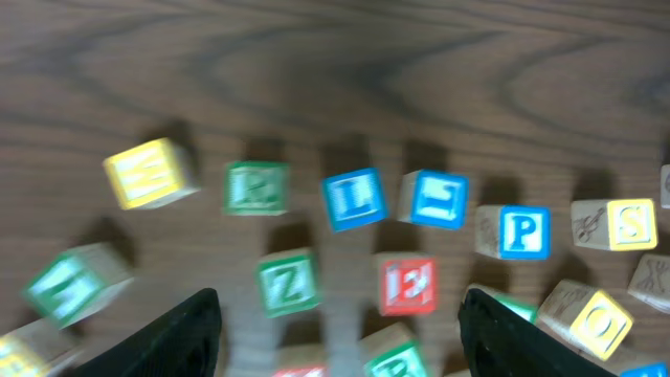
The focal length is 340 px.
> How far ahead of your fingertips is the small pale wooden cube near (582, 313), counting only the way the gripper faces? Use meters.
About 0.075 meters along the axis.
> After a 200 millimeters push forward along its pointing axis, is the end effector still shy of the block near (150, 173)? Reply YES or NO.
NO.
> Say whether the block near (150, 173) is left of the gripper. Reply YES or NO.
YES.
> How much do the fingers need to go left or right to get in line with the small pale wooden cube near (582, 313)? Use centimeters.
Probably 14.5 centimeters to the right.
